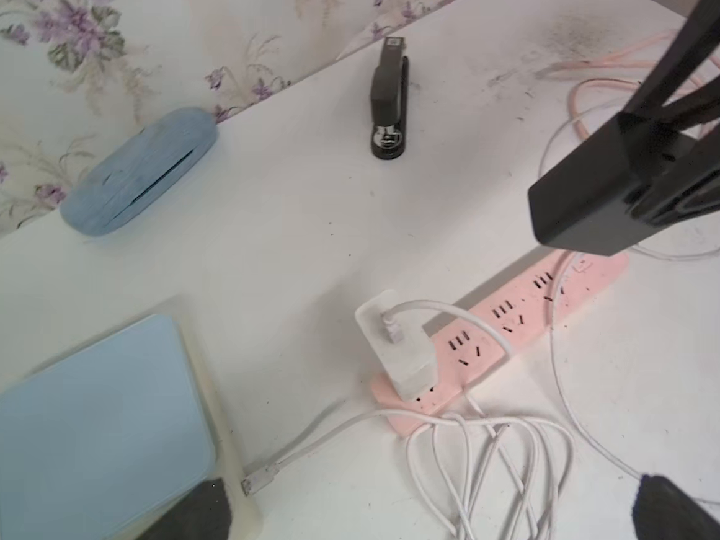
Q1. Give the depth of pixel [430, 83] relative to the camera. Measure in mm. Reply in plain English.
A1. 486 mm or so.

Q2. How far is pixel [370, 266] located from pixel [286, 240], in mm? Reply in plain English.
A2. I get 85 mm.

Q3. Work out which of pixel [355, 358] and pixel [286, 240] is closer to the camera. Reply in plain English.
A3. Pixel [355, 358], it seems.

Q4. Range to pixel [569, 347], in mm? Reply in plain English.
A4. Its depth is about 315 mm.

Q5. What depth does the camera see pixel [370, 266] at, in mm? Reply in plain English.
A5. Around 382 mm.

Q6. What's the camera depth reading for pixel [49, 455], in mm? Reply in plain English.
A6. The camera is 317 mm from pixel [49, 455].

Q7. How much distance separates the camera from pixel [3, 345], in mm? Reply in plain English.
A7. It's about 406 mm away.

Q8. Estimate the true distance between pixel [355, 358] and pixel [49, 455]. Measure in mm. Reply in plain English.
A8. Approximately 205 mm.

